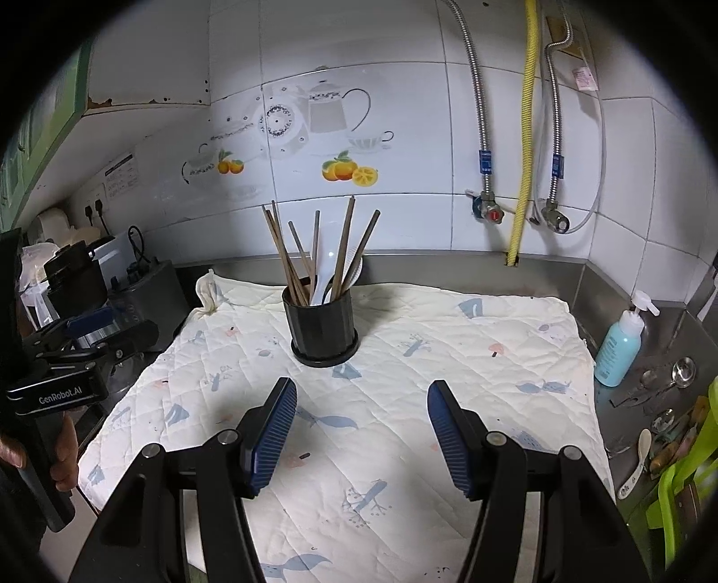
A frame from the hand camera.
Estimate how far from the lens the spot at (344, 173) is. 44.7 cm
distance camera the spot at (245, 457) 6.9 cm
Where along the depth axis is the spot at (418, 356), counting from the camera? 42.3 cm
